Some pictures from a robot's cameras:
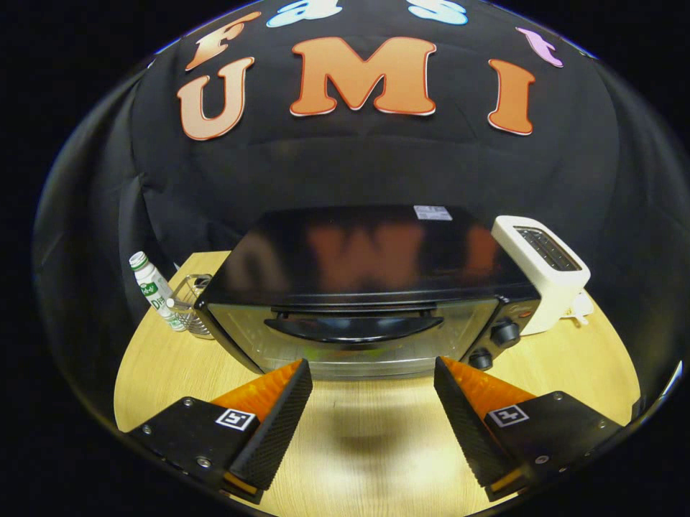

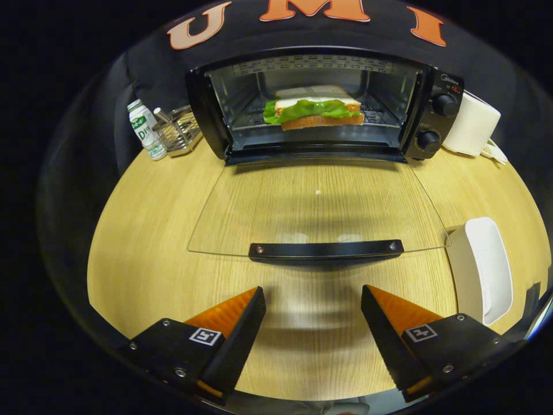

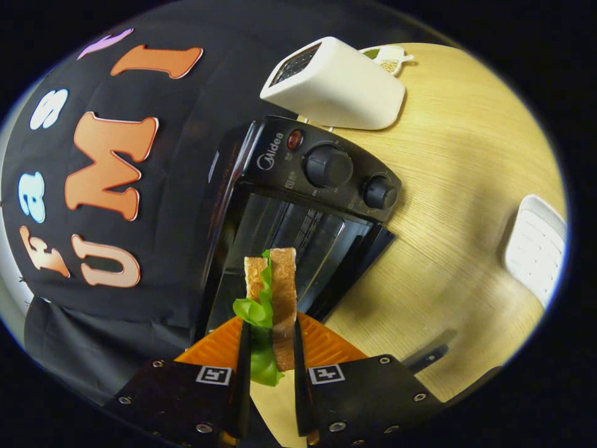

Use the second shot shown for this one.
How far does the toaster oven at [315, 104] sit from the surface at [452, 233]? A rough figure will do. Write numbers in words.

Two hundred thirty-four millimetres

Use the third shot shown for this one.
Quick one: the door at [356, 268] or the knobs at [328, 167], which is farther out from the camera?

The door

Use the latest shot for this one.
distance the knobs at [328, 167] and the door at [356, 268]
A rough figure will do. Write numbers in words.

One hundred fifty-seven millimetres

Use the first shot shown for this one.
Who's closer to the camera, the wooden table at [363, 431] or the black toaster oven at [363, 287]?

The black toaster oven

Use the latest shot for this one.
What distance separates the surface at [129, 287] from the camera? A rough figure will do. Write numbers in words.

Five hundred ninety-six millimetres

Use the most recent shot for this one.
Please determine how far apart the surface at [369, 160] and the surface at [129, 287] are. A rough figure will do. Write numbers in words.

Nine hundred forty-eight millimetres

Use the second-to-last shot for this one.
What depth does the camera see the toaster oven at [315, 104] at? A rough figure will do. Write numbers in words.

One hundred eighty-one millimetres

